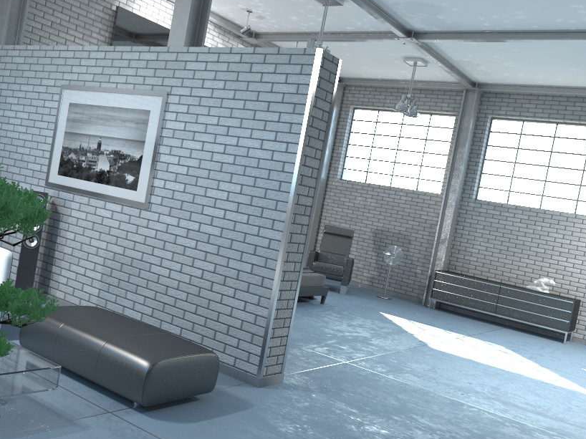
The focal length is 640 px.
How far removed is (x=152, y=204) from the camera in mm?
5397

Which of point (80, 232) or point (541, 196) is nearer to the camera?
point (80, 232)

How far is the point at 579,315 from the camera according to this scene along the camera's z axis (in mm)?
10211

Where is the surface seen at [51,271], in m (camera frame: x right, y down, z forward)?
(-2.35, 0.51, 6.10)

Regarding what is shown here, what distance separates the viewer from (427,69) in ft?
35.7

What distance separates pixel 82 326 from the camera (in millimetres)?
4080

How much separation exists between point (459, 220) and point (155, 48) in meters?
7.37

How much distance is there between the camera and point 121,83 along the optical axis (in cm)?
574

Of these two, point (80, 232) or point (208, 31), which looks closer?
point (80, 232)

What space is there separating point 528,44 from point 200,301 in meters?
6.01

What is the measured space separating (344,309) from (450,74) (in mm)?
4243

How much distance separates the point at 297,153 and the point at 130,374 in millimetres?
1934

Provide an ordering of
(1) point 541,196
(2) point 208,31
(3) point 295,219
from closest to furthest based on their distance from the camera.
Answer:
(3) point 295,219 → (2) point 208,31 → (1) point 541,196

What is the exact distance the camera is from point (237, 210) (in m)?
4.88

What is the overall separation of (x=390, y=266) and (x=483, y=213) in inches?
73.2

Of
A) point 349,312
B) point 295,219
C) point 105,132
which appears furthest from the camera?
point 349,312

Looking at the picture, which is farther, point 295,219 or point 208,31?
point 208,31

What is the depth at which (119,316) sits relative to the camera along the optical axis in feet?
14.9

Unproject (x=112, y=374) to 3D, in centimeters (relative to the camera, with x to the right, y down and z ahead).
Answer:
(-109, 93, 377)

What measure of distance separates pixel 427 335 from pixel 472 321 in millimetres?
2514

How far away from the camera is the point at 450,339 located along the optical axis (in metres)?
8.32

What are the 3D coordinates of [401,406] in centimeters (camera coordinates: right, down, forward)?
(83, 143, 484)

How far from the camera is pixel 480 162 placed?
11314mm
